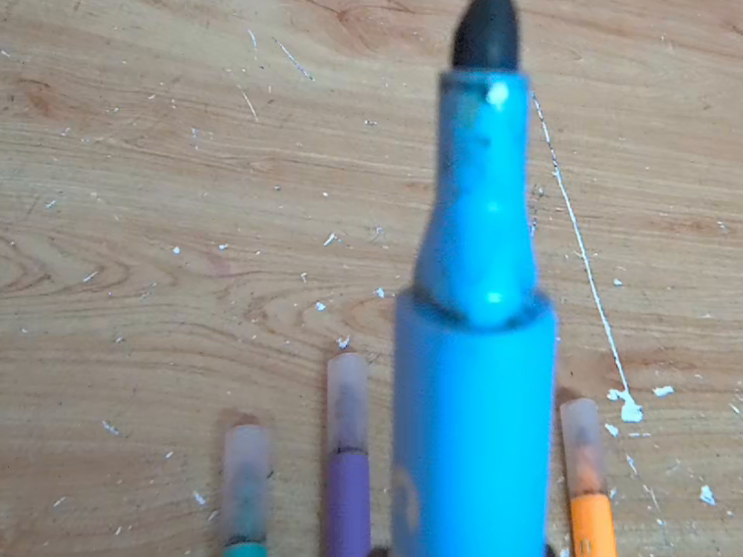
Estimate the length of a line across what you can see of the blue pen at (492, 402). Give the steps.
Real size ≈ 1.4 cm
Edge pixels: (394, 399), (552, 404)
Size in pixels = √((552 - 394)² + (404 - 399)²) = 158 px
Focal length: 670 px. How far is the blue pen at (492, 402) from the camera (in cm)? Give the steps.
Distance from the camera = focal length × real size / size in pixels = 670 × 1.4 / 158 = 5.9 cm
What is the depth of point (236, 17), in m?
0.36
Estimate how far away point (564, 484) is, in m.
0.27
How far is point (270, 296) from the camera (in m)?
0.28
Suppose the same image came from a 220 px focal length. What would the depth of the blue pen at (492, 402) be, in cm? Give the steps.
Distance from the camera = focal length × real size / size in pixels = 220 × 1.4 / 158 = 1.9 cm
